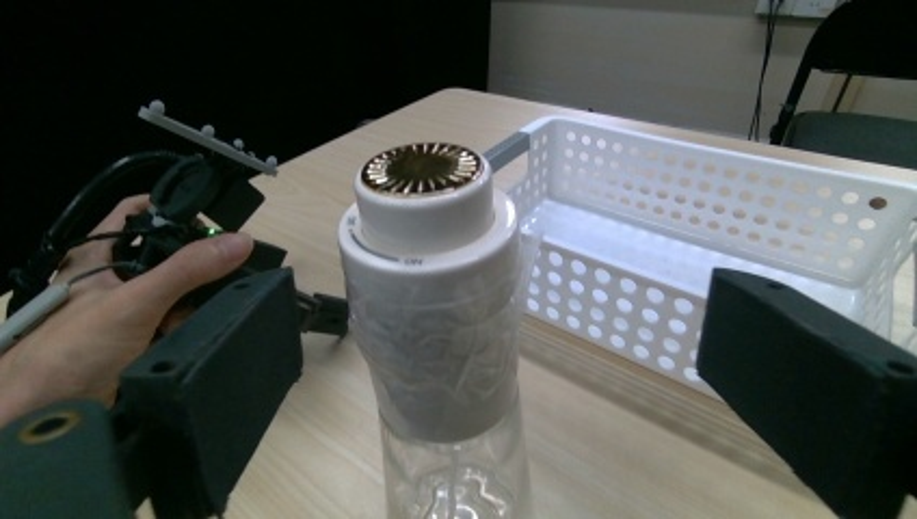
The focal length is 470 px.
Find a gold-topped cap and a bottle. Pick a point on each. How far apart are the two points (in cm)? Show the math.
Gold-topped cap: at (422, 169), depth: about 10.7 cm
Bottle: at (433, 314), depth: about 10.5 cm
Difference across the image: about 3.3 cm
Depth difference = 10.7 - 10.5 = 0.2 cm
Total distance = sqrt(difference across the image^2 + depth difference^2) = sqrt(3.3^2 + 0.2^2) = 3.3 cm
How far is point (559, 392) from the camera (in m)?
0.269
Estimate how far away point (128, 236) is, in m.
0.241
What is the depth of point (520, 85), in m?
1.883
